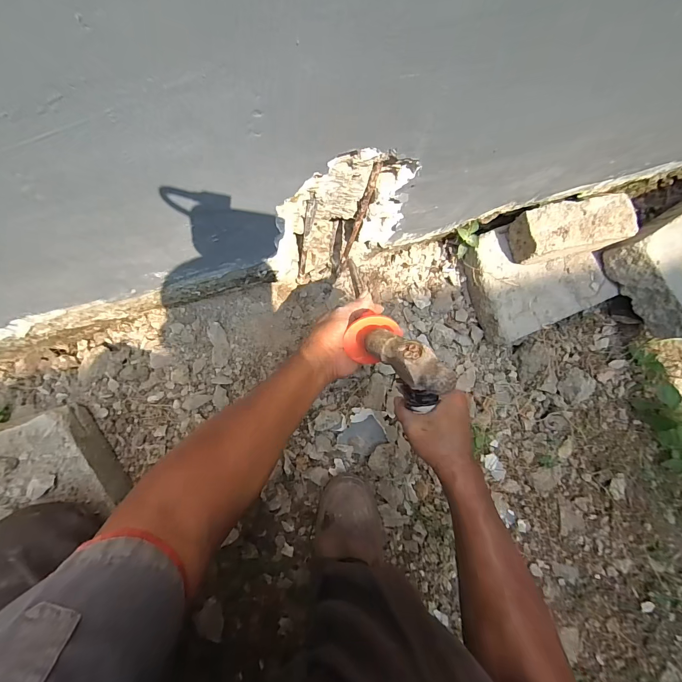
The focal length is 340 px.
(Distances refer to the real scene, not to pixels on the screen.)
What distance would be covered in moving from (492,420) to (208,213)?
23.78 inches

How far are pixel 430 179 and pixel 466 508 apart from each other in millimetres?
373

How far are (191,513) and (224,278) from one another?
324mm

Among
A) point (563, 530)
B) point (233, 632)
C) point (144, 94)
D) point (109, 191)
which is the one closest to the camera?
point (144, 94)

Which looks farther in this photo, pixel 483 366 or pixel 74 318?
pixel 483 366

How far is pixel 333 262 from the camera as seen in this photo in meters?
0.682

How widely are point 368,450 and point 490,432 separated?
0.247 metres

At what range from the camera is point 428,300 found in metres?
0.667

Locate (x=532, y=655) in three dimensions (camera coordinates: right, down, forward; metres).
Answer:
(0.173, 0.283, 0.311)

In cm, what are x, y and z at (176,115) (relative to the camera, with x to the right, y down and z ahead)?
(-10.7, -14.7, 22.5)

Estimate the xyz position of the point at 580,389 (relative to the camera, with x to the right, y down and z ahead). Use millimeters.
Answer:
(467, 94, 672)

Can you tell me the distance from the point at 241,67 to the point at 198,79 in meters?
0.027

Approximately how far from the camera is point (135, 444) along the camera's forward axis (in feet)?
1.861

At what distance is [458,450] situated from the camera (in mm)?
396

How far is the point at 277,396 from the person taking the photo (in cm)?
36.6

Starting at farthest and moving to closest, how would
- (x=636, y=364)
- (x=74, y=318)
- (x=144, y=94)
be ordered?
1. (x=636, y=364)
2. (x=74, y=318)
3. (x=144, y=94)

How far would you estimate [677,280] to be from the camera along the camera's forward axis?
0.586 metres

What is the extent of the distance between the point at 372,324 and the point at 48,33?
355 mm

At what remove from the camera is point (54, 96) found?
19.0 cm

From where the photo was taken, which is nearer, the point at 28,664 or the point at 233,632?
the point at 28,664

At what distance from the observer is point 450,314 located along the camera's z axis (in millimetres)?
673

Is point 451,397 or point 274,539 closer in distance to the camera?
point 451,397

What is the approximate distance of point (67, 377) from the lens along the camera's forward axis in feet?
1.839
